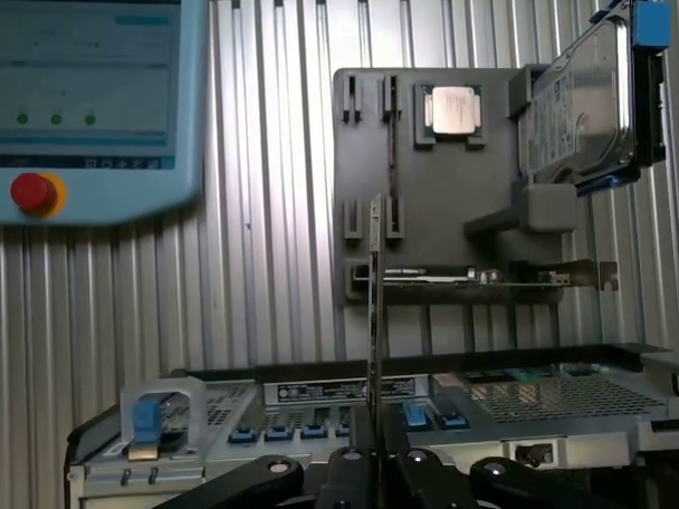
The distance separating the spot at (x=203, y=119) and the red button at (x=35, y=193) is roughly 14.5cm.
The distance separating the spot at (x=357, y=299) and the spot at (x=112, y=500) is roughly 23.4cm.
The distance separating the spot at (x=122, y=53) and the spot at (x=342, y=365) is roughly 33.2cm.
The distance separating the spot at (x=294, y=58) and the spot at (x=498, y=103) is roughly 19.4cm.
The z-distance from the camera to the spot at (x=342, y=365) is 38.5cm.
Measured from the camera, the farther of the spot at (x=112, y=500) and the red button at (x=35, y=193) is the red button at (x=35, y=193).
